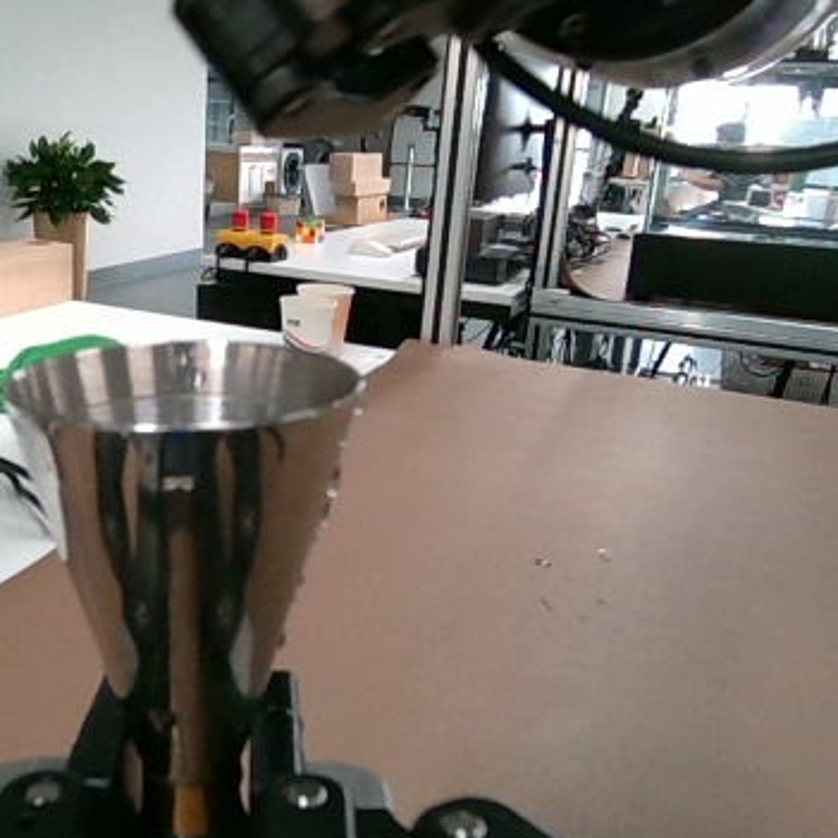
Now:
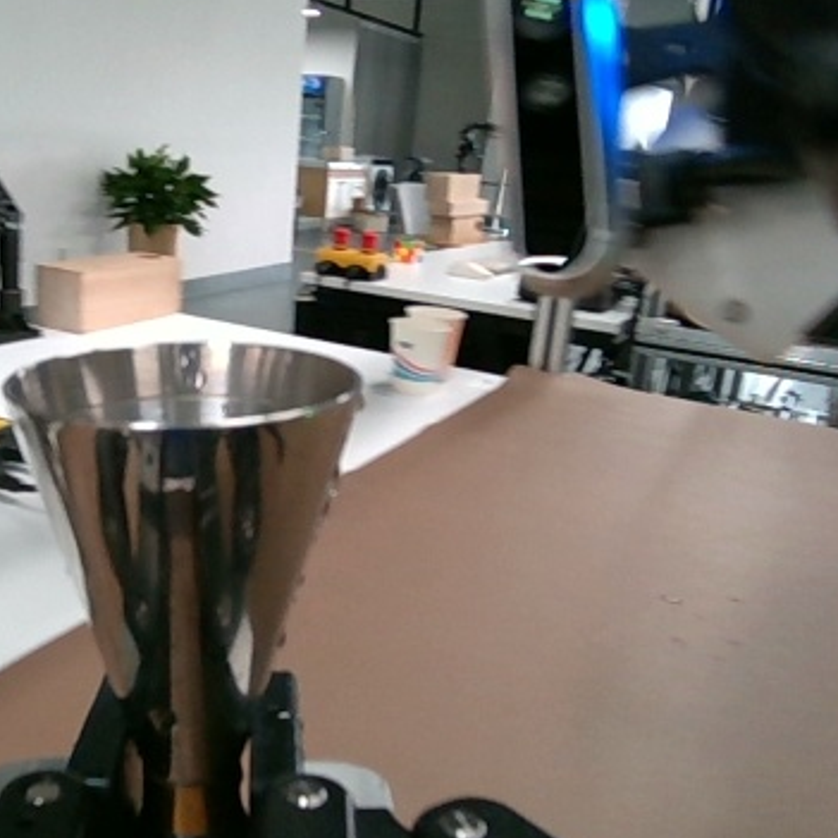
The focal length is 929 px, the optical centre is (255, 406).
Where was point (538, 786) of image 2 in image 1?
[401, 760]
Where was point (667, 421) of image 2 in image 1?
[550, 388]
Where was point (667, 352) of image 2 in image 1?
[562, 322]
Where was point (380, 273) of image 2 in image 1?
[281, 253]
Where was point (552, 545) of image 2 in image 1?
[433, 516]
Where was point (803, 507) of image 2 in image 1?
[680, 466]
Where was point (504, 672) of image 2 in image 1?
[376, 646]
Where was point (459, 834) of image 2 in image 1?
on the gripper
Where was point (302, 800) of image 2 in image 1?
on the gripper
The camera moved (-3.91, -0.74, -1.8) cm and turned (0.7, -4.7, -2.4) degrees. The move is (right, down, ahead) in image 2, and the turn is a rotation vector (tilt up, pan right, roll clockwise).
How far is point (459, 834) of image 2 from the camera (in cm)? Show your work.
Same point in image 1: it moves with the camera, so can't triangulate
Depth by eye: about 10.9 cm
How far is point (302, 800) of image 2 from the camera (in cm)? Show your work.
Same point in image 1: it moves with the camera, so can't triangulate
Depth by eye: about 11.6 cm
